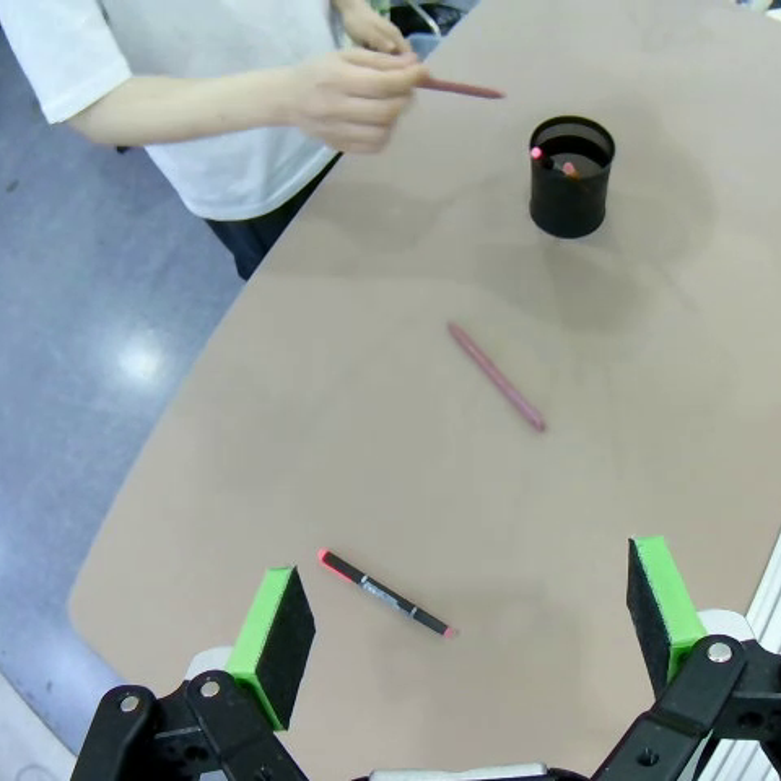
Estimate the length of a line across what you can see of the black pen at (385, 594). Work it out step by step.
True size ≈ 13.8 cm
Endpoints: (319, 553), (449, 635)
Size in pixels = √((449 − 319)² + (635 − 553)²) = 154 px
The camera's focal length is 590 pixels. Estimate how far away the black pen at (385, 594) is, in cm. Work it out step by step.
Depth = focal length × true size / size in pixels = 590 × 13.8 / 154 = 52.9 cm
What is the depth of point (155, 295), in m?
1.830
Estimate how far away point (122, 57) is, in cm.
47.5
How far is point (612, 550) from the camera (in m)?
0.497
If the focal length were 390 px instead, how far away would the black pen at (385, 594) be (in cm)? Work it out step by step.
Depth = focal length × true size / size in pixels = 390 × 13.8 / 154 = 34.9 cm
